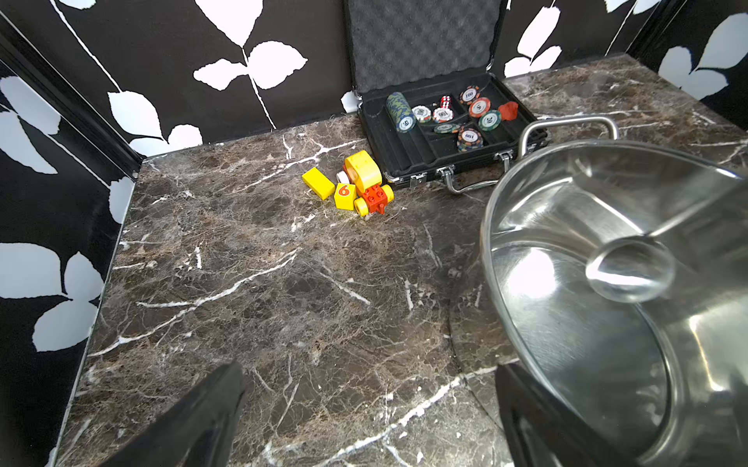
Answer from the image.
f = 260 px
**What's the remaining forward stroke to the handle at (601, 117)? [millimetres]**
215 millimetres more.

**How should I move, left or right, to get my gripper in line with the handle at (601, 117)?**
Right, as far as I can tell.

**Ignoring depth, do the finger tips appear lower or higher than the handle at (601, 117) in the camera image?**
In the camera image, the finger tips appear lower than the handle at (601, 117).

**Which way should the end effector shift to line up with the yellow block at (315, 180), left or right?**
Hmm, left.

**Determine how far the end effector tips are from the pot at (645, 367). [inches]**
14.7 inches, roughly.

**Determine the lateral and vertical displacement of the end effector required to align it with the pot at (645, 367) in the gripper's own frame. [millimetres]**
The alignment correction needed for the pot at (645, 367) in the tool frame is 306 millimetres right and 172 millimetres down.

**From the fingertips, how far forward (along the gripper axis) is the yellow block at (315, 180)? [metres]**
About 0.373 metres along the axis.

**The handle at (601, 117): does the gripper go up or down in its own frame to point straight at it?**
For pointing at the handle at (601, 117), the required vertical shift in the tool frame is up.

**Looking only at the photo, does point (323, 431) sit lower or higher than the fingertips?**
In the photo, point (323, 431) appears lower than the fingertips.

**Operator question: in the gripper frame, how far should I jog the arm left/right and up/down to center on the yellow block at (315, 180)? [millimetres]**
It's 89 millimetres left and 50 millimetres down in the gripper's frame.

